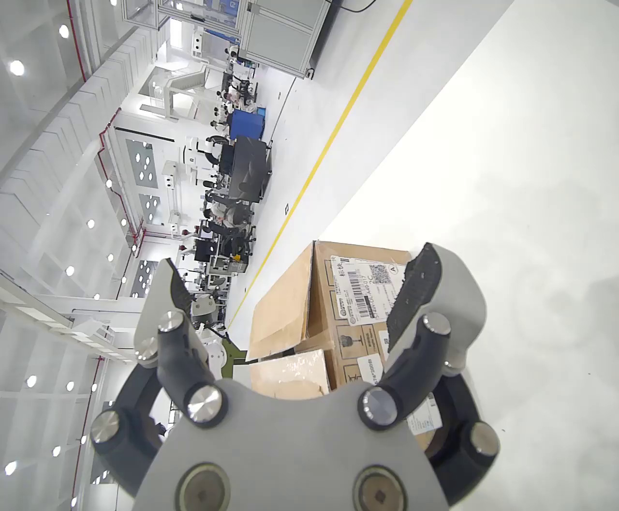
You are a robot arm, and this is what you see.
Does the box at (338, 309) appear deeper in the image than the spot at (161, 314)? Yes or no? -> yes
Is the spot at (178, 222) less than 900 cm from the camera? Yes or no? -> yes
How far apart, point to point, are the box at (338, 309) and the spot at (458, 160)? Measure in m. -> 0.239 m
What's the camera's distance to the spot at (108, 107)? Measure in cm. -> 431.4 cm
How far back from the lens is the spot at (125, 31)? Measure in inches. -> 171.6 in
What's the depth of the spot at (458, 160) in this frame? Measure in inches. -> 11.0 in
